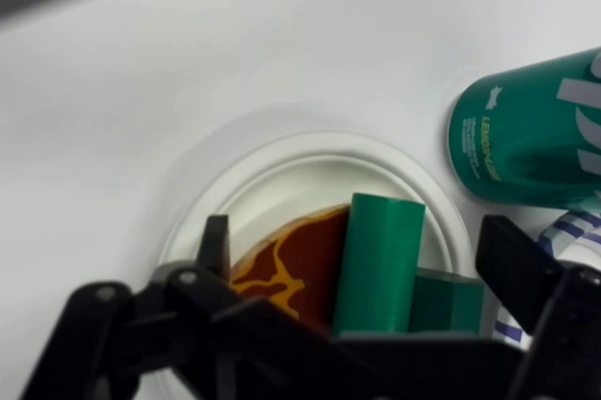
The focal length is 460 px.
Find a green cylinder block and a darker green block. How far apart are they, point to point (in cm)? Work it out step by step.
Green cylinder block: pixel (381, 260), depth ~ 18.0 cm
Darker green block: pixel (447, 304), depth ~ 18.6 cm
Gap in the image plane ~ 3.4 cm
Depth gap = 18.6 - 18.0 = 0.6 cm
Total distance = sqrt(gap in the image plane**2 + depth gap**2) = sqrt(3.4**2 + 0.6**2) = 3.5 cm
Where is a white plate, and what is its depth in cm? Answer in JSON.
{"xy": [325, 144], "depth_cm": 19.9}
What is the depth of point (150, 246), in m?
0.190
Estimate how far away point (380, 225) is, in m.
0.181
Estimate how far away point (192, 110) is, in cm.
19.4
